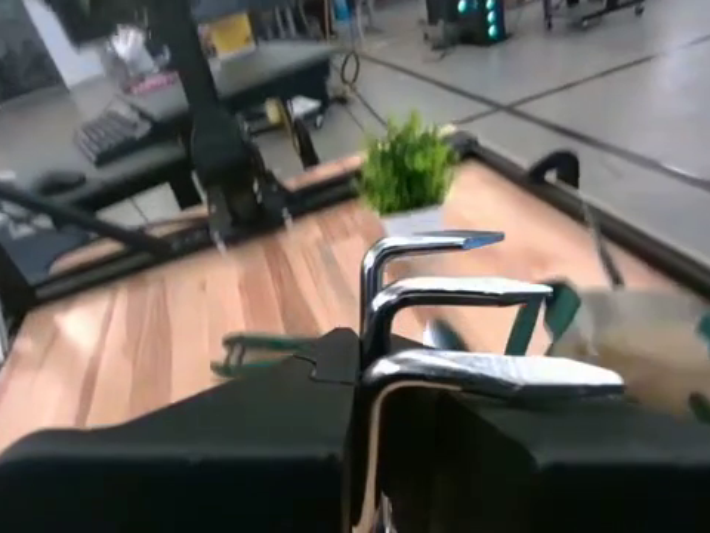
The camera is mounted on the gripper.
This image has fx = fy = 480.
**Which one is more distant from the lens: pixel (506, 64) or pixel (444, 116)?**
pixel (506, 64)

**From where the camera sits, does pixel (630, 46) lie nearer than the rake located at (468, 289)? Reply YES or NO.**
NO

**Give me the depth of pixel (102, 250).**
75.6 cm

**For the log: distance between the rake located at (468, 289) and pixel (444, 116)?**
355.4 cm

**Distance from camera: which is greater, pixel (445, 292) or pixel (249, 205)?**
pixel (249, 205)

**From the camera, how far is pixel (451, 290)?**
8.8 cm

